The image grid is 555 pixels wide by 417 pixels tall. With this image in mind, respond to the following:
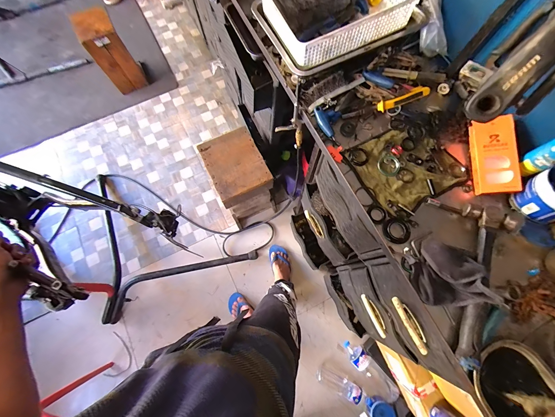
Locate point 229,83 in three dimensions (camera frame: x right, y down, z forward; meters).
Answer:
(-0.278, -0.731, 1.441)

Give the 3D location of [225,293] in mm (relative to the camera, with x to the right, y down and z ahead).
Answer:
(-277, 456, 1322)

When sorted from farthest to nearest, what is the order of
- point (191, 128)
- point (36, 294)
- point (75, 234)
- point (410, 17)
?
point (191, 128), point (75, 234), point (410, 17), point (36, 294)

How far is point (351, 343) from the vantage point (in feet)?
3.991

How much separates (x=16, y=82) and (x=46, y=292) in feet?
5.209

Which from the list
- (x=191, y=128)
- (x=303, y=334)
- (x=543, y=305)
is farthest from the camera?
(x=191, y=128)

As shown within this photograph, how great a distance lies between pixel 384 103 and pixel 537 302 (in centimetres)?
55.3

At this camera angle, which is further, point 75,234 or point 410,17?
point 75,234

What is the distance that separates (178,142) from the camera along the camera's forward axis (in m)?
1.483

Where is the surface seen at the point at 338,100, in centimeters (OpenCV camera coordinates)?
(16.1, -28.4, 64.7)

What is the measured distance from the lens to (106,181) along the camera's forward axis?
1.405 meters

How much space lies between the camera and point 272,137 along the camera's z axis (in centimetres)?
110.1

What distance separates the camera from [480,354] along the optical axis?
1.563ft

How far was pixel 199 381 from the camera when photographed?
331 mm

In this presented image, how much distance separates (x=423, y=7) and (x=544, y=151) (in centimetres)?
45.1

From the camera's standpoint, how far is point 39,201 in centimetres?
59.7

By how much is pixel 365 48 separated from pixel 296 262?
3.416ft

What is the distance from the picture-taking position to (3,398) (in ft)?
1.025

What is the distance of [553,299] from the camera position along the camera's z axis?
529mm

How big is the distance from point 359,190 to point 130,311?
4.294 ft

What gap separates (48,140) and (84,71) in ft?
1.902

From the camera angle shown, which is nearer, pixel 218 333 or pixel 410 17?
pixel 218 333

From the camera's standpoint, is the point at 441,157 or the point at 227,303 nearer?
the point at 441,157
